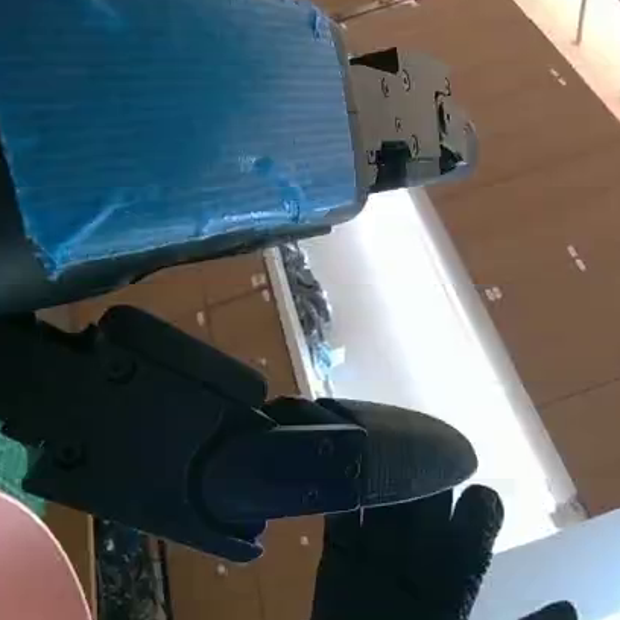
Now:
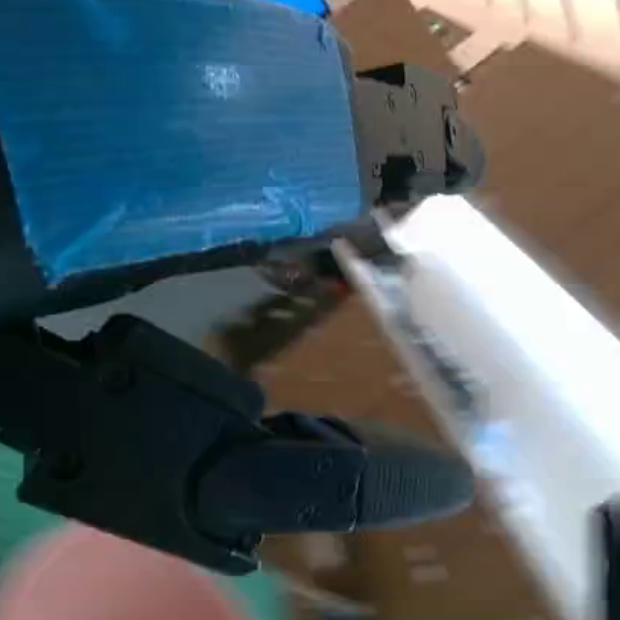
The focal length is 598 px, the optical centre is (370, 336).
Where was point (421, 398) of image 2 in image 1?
[273, 302]
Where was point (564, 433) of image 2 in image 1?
[398, 375]
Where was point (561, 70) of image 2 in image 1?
[513, 20]
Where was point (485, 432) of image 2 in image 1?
[325, 352]
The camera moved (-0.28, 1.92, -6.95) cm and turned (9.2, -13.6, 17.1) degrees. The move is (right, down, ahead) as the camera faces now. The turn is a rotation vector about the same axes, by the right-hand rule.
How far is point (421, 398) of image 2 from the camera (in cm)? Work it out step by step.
In image 1: (273, 302)
Lens distortion: small
Without the rotation = (273, 302) rotated by (-9.2, 13.6, -17.1) degrees = (423, 406)
Parallax in y = 406 - 398 = 8 px, too small to triangulate
Depth ≈ 243.1 cm
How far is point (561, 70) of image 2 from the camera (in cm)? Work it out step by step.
In image 1: (513, 20)
Lens distortion: small
Without the rotation = (513, 20) rotated by (-9.2, 13.6, -17.1) degrees = (567, 69)
Parallax in x = 567 - 561 = 6 px, too small to triangulate
Depth ≈ 307.7 cm
